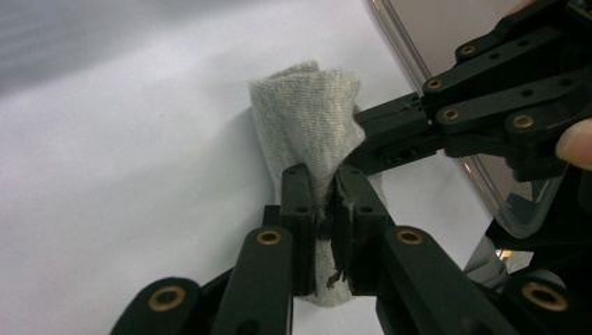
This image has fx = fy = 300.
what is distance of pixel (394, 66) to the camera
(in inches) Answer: ~7.7 in
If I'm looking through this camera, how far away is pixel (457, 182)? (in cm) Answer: ~20.8 cm
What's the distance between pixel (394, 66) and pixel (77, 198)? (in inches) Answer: ~7.3 in
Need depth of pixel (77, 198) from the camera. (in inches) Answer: ~4.1 in
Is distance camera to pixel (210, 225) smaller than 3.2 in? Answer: no
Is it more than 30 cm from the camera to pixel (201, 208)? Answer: no
